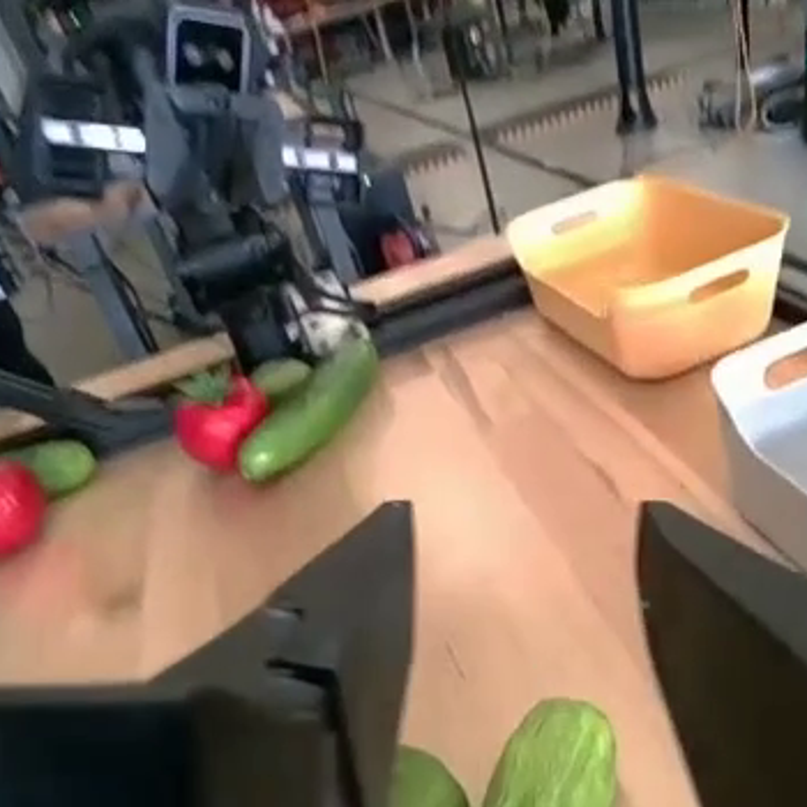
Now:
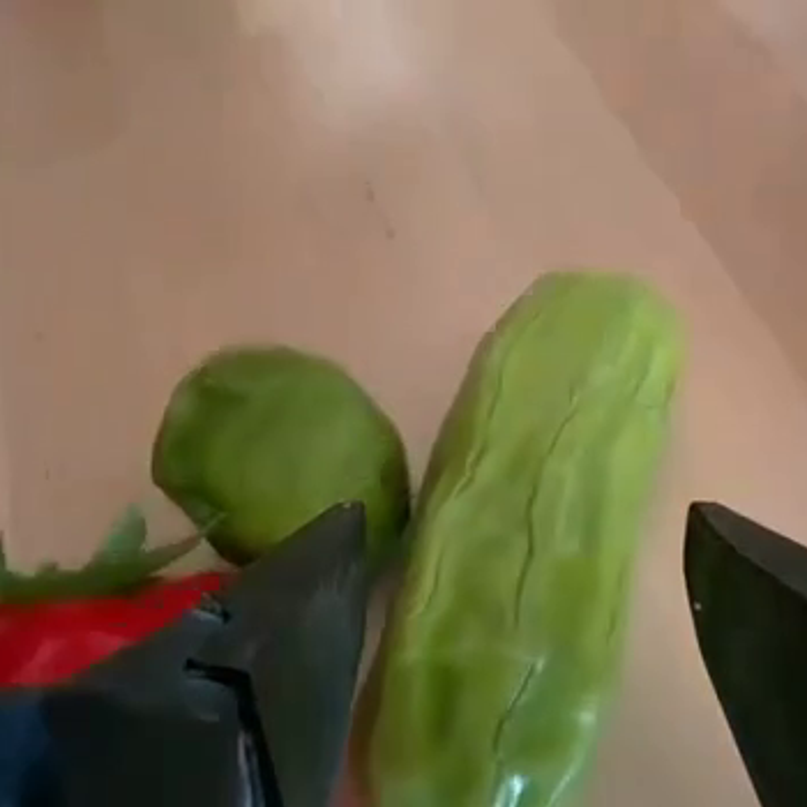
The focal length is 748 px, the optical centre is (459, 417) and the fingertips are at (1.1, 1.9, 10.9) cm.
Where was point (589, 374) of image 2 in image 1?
[559, 754]
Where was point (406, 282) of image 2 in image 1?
[470, 704]
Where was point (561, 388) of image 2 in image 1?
[545, 762]
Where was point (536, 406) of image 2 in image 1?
[533, 773]
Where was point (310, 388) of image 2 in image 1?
[422, 764]
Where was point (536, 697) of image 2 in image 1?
out of view
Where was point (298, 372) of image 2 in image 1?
[417, 756]
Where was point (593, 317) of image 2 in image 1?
[563, 723]
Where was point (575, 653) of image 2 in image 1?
out of view
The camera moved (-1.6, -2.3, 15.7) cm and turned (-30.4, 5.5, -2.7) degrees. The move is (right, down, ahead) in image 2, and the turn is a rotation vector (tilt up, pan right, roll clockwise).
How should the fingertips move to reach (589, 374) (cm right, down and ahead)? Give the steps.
Same point in image 1: (559, 754)
Lens distortion: small
Without the rotation = (559, 754) rotated by (30.4, -5.5, 2.7) degrees = (474, 338)
Shift in x = 474 - 589 = -115 px
Pixels from centre = 474 - 459 = 15 px
Depth = (focal length * move right - pixels from centre * move ahead) / shift = (748 * (-1.6) - 15 * 15.7) / (-115) = (-1196.8 - 235.5) / (-115) = -1432.3 / (-115) = 12.5 cm
Right of the camera = (x - centre x) * depth / focal length = (589 - 459) * 12.5 / 748 = 2.2 cm
Down from the camera = (y - centre y) * depth / focal length = (374 - 417) * 12.5 / 748 = -0.7 cm
From the fingertips = (right, down, depth) - fingertips = (2.2, -0.7, 12.5) - (1.1, 1.9, 10.9) = (1.1, -2.6, 1.6) cm
Between the fingers? no
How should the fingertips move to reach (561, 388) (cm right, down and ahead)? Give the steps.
Same point in image 1: (545, 762)
Lens distortion: small
Without the rotation = (545, 762) rotated by (30.4, -5.5, 2.7) degrees = (461, 344)
Shift in x = 461 - 561 = -100 px
Pixels from centre = 461 - 459 = 2 px
Depth = (focal length * move right - pixels from centre * move ahead) / shift = (748 * (-1.6) - 2 * 15.7) / (-100) = (-1196.8 - 31.4) / (-100) = -1228.2 / (-100) = 12.3 cm
Right of the camera = (x - centre x) * depth / focal length = (561 - 459) * 12.3 / 748 = 1.7 cm
Down from the camera = (y - centre y) * depth / focal length = (388 - 417) * 12.3 / 748 = -0.5 cm
From the fingertips = (right, down, depth) - fingertips = (1.7, -0.5, 12.3) - (1.1, 1.9, 10.9) = (0.6, -2.4, 1.4) cm
Between the fingers? no
